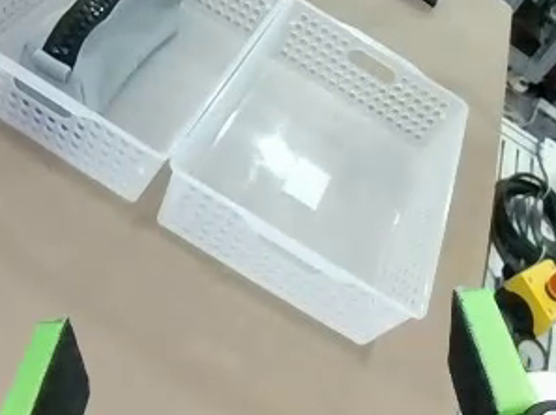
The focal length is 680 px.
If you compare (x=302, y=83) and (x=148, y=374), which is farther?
(x=302, y=83)

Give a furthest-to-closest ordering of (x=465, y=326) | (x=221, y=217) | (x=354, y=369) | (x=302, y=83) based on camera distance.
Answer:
(x=302, y=83) → (x=354, y=369) → (x=221, y=217) → (x=465, y=326)

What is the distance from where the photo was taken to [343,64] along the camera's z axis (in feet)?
2.219

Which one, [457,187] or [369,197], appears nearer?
[369,197]

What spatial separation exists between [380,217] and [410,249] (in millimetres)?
70

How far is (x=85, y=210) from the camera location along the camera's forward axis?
0.496m

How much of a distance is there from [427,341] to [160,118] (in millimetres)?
302

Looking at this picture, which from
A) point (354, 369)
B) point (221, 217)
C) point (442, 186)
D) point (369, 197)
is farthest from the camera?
point (369, 197)

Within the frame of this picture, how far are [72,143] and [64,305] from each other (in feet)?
0.410

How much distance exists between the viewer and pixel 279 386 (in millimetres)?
485

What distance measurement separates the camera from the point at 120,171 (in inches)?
19.44

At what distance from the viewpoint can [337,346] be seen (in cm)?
52.8

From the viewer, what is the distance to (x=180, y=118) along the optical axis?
1.948 feet

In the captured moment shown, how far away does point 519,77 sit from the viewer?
2.637 meters

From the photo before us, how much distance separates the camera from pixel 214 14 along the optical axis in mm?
689

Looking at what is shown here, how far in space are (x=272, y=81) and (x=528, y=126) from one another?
213.2cm

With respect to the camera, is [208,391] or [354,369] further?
[354,369]

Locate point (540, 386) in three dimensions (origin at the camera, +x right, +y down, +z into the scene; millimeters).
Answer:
(47, 32, 113)

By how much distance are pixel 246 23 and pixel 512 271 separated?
1.579ft

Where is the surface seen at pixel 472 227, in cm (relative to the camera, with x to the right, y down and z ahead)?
(20.1, 2.3, 68.4)

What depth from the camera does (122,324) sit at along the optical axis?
45.8 centimetres

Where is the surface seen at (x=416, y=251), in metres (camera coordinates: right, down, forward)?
(0.114, 0.037, 0.553)

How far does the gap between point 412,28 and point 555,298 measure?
39.3 centimetres
